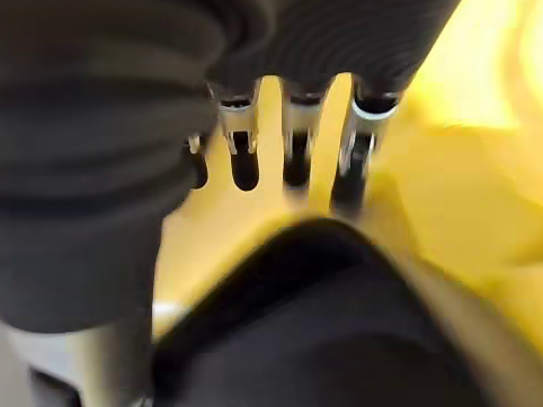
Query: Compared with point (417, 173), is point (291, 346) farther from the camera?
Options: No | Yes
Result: No
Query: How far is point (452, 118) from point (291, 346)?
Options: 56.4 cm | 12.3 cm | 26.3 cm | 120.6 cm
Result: 12.3 cm
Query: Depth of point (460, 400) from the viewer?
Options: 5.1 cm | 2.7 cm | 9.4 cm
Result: 9.4 cm
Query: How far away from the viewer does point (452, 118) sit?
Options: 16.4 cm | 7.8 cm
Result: 16.4 cm
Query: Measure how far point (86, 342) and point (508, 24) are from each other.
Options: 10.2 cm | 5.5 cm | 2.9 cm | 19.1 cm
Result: 19.1 cm
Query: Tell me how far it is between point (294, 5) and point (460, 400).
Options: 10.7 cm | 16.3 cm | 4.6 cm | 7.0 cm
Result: 10.7 cm
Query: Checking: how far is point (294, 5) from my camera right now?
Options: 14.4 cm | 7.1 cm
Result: 7.1 cm
